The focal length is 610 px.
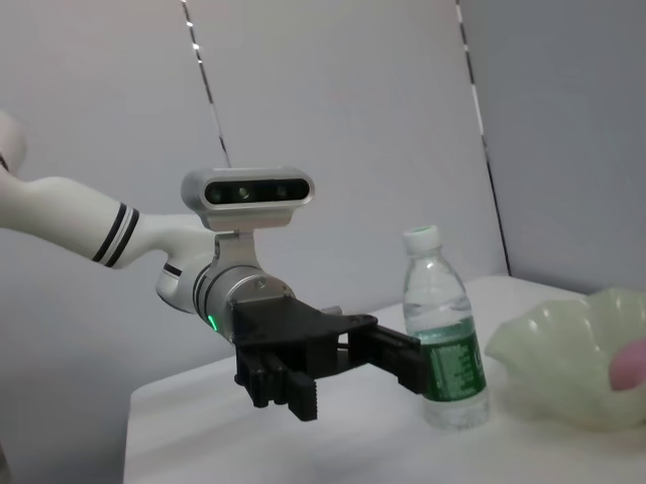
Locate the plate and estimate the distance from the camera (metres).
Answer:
(559, 358), 0.597 metres

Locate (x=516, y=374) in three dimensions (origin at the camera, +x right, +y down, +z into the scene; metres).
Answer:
(0.155, 0.109, 0.512)

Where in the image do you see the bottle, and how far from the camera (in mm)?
(444, 338), 523 mm

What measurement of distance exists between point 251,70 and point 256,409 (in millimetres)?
474

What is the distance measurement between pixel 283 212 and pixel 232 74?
476 millimetres

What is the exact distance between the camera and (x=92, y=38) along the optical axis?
0.811 metres

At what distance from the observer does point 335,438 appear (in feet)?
1.883

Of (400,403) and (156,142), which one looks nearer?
(400,403)

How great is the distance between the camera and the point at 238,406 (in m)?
0.705

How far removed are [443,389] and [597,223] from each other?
368mm

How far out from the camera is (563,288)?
0.876 m

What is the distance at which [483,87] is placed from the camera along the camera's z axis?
93.1 cm

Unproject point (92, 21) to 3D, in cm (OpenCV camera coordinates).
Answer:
(-31.1, -29.1, 80.8)

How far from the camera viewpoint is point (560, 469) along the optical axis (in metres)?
0.449

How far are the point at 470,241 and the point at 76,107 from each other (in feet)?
2.016

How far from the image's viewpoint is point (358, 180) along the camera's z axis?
3.056 ft

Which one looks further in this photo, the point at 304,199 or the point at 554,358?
the point at 554,358

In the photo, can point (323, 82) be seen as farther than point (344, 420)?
Yes

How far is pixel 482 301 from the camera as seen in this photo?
2.871 ft
